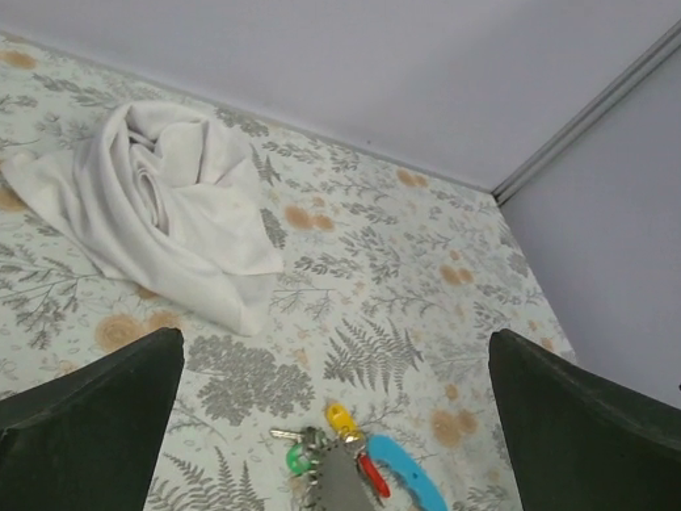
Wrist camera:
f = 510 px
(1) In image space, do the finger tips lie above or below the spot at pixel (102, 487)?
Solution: Above
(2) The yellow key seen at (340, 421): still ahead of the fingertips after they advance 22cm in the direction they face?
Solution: No
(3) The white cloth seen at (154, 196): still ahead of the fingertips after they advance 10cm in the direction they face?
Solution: Yes
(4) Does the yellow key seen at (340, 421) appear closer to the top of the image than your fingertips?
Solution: No
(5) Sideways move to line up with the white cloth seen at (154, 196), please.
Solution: Left 16.7cm
